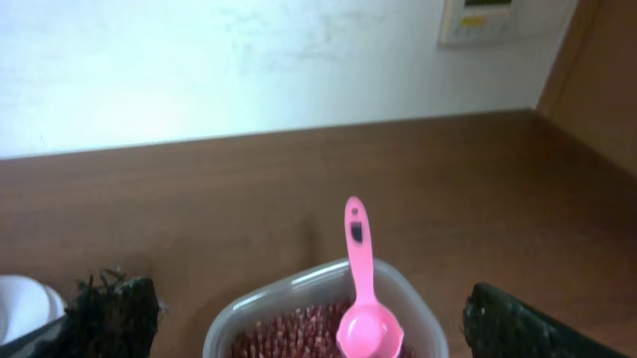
Should the hand be moved left or right to match up with the pink scoop?
A: left
B: right
Answer: B: right
How far forward, along the gripper's axis, is the pink scoop from the tips of the jaws?
A: 0.101 m
B: 0.053 m
C: 0.194 m
Answer: A: 0.101 m
wrist view, fingers at the pink scoop, up or down?
A: down
B: up
Answer: A: down
